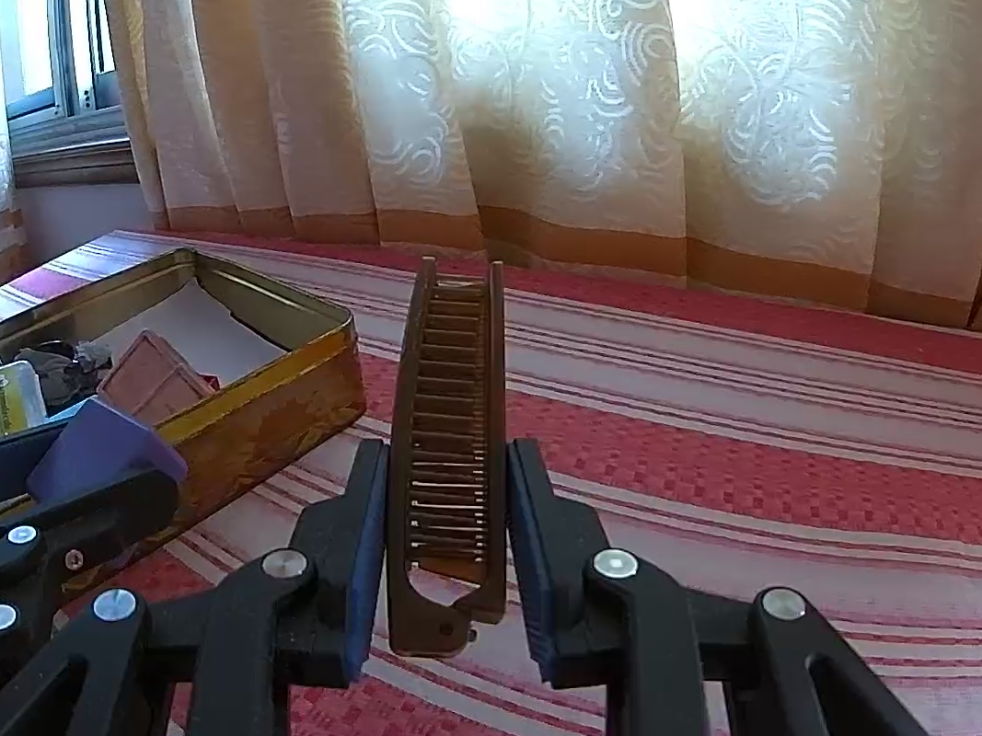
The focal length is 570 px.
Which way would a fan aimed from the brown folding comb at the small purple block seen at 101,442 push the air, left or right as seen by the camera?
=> left
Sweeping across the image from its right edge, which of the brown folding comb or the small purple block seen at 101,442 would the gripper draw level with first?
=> the brown folding comb
